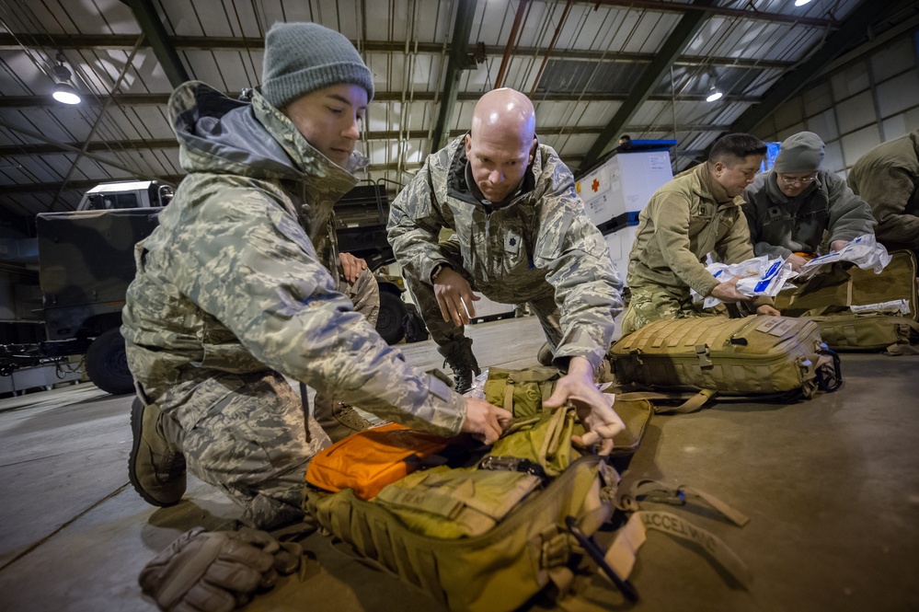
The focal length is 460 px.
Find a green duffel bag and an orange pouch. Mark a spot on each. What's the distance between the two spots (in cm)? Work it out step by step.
Green duffel bag: at (726, 357), depth ≈ 126.6 cm
Orange pouch: at (374, 458), depth ≈ 84.8 cm
Gap across the image ≈ 89.5 cm
Depth gap = 126.6 - 84.8 = 41.8 cm
Straight-line distance = √(gap across the image² + depth gap²) = √(89.5² + 41.8²) = 98.8 cm
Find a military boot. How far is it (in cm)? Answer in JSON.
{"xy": [155, 456], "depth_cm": 111.9}
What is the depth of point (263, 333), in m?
0.78
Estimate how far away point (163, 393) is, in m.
1.03
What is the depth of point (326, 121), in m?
1.00
